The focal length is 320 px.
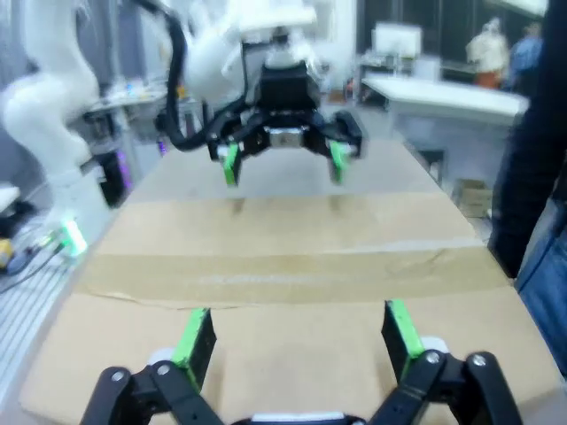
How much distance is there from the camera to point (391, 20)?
418.8 cm

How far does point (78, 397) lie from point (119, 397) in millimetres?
226

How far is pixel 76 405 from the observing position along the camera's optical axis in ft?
0.692

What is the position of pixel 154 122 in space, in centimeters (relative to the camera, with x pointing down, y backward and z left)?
(-72.0, -212.9, 95.2)

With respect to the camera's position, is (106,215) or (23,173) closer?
(106,215)

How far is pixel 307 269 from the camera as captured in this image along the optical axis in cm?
36.6

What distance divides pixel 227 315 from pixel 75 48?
61.8cm

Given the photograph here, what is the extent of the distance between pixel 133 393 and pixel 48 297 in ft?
2.047

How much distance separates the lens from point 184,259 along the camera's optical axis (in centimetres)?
39.1

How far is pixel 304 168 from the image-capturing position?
24.95 inches

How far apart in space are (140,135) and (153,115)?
178 mm

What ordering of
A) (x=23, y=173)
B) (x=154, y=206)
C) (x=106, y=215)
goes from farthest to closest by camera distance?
(x=23, y=173) > (x=106, y=215) > (x=154, y=206)

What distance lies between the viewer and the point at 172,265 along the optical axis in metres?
0.381

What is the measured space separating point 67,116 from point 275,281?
1.738 feet

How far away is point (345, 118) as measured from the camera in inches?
12.18

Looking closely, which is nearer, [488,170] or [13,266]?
[13,266]

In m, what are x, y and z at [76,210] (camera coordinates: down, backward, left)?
(-0.023, -0.590, 0.451)

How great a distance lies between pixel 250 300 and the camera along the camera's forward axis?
0.331m

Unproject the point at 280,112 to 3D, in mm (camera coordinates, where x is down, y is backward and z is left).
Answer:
(-117, -328, 5)

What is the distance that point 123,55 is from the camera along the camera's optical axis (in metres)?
3.884

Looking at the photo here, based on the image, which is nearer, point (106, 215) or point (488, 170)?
point (106, 215)

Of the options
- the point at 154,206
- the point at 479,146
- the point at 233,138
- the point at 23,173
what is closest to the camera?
the point at 233,138

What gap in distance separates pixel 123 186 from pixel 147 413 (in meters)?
2.274
